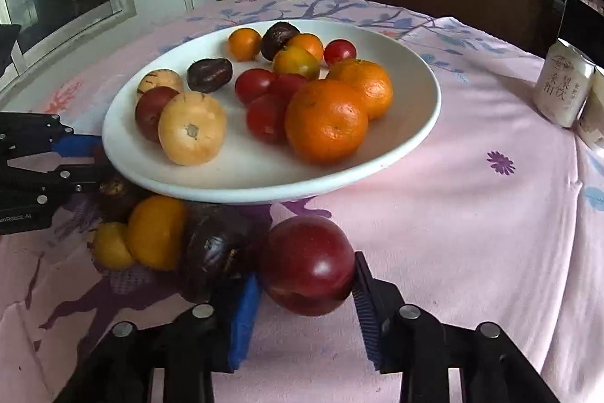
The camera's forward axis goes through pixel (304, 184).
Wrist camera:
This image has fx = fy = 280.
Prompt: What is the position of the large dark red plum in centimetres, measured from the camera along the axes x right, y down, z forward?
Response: (0.0, 2.6, 9.3)

